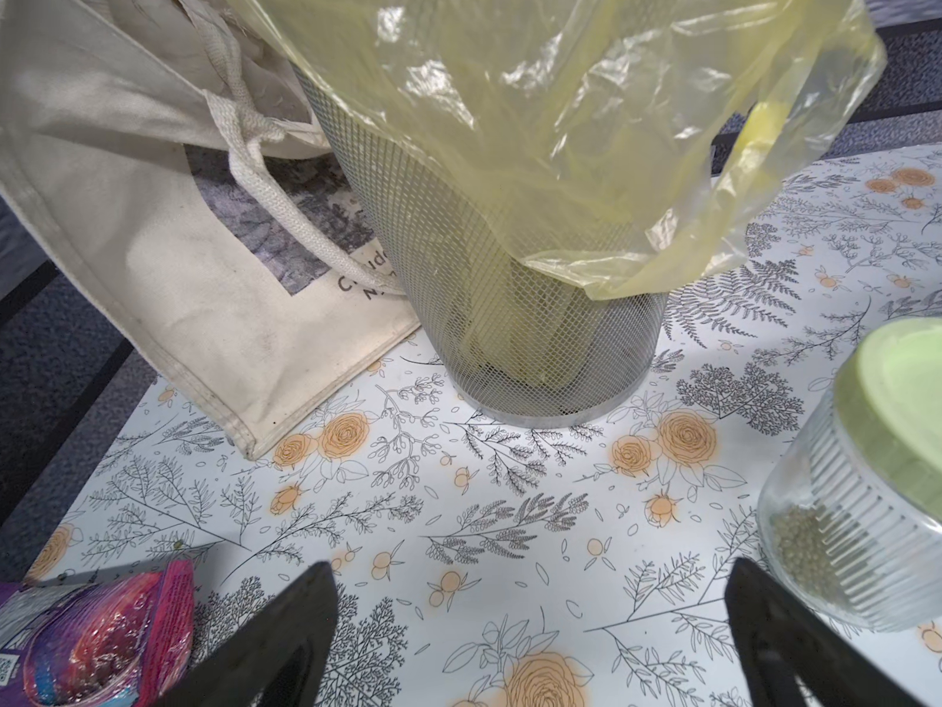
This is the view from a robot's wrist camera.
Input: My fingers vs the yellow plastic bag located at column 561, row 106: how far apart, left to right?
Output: Right by 0.9 centimetres
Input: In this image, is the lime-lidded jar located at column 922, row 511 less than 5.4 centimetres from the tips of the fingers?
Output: No
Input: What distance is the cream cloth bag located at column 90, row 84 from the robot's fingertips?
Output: 27.3 centimetres
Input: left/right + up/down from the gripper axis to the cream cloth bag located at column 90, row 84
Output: Left by 20.0 centimetres, up by 10.8 centimetres
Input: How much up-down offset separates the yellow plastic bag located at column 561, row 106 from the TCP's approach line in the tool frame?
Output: Up by 9.5 centimetres
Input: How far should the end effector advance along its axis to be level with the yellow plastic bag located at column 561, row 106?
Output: 6.1 centimetres
